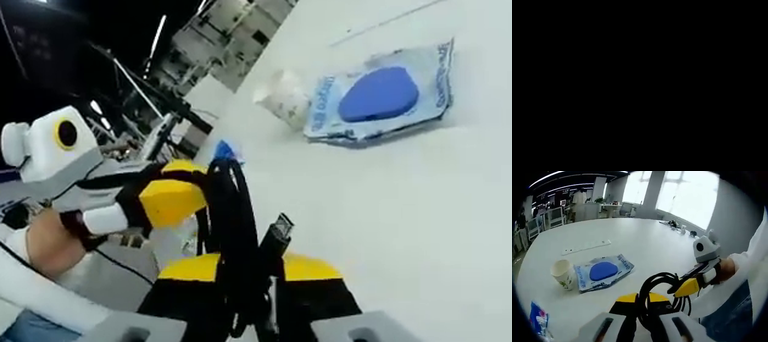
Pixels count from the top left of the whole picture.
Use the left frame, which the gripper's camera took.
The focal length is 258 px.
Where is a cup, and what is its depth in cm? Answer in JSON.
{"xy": [282, 98], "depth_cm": 35.4}
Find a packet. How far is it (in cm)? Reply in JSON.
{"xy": [383, 94], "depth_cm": 25.7}
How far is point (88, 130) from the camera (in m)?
0.21
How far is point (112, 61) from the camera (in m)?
0.77
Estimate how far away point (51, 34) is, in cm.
56.9
